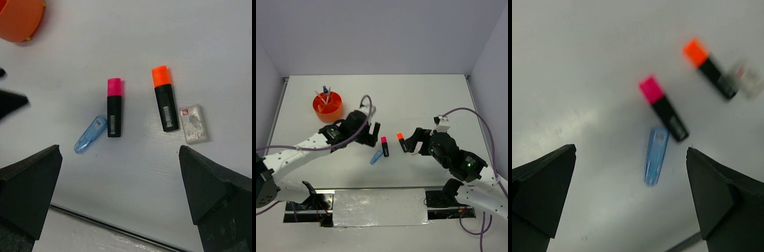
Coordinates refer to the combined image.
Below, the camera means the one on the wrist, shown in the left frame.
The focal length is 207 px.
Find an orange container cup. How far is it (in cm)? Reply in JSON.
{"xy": [7, 18], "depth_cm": 42.0}
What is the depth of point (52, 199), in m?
0.408
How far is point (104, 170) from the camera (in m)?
0.366
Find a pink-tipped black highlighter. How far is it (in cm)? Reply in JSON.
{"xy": [114, 107], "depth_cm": 35.7}
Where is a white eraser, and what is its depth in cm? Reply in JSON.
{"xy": [193, 123], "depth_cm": 29.5}
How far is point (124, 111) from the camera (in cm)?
36.4
